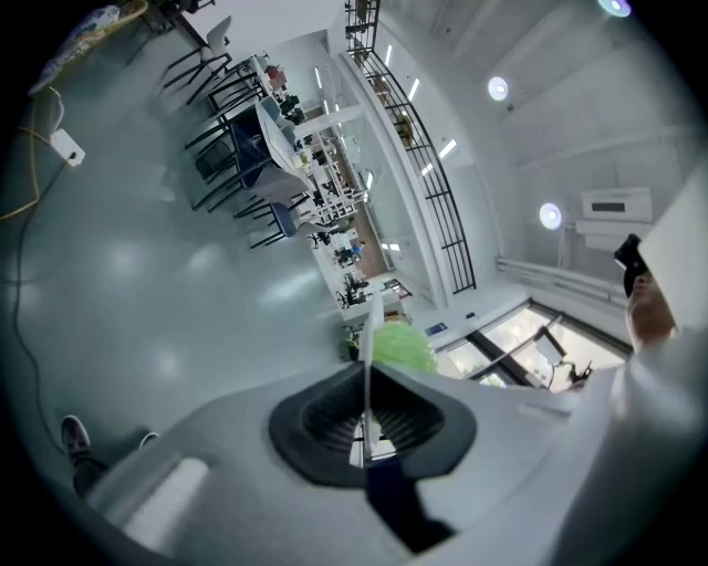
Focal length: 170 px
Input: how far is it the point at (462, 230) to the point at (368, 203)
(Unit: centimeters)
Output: About 329.9cm.
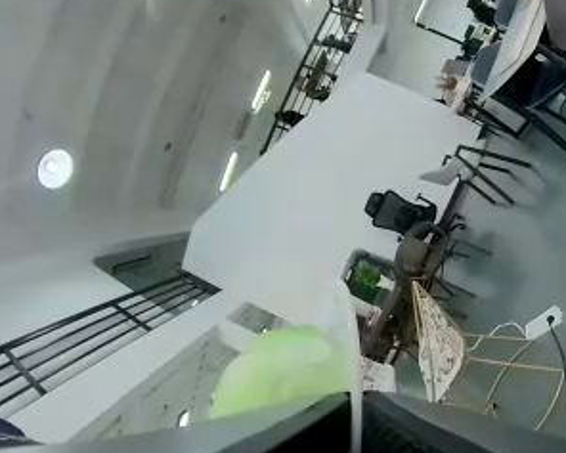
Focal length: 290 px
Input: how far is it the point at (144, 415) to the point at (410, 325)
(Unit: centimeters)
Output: About 313.5cm.
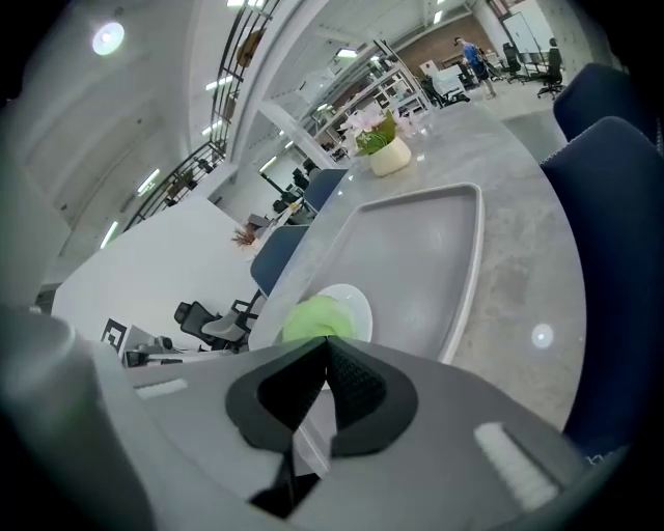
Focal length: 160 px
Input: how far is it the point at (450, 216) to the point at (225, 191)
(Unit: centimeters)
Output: About 573.5cm.
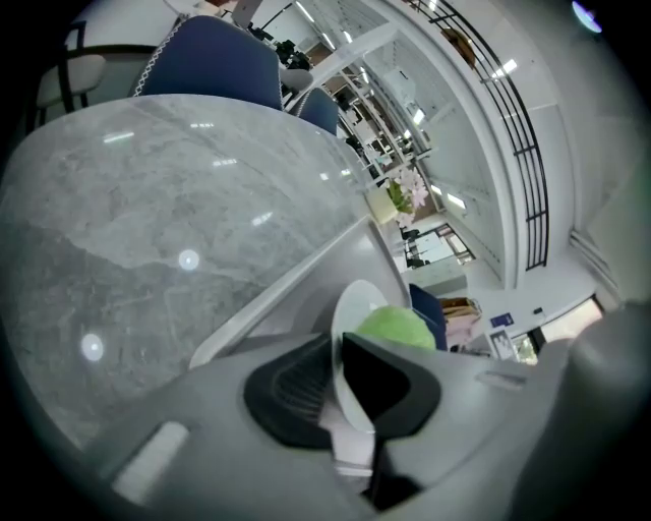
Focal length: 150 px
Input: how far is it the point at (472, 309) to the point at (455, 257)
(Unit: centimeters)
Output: About 191.9cm.
